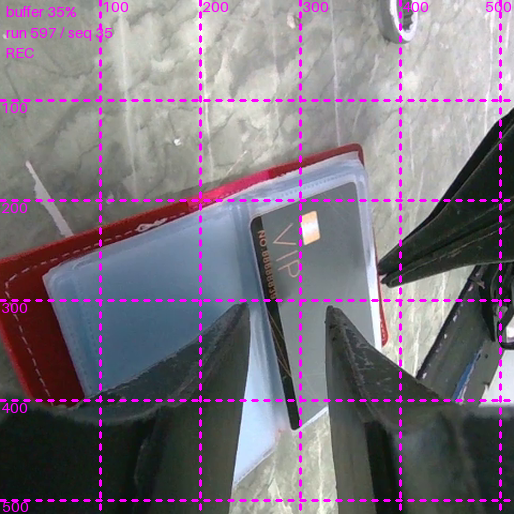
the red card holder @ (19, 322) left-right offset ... Left 0.062 m
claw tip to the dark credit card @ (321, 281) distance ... 0.030 m
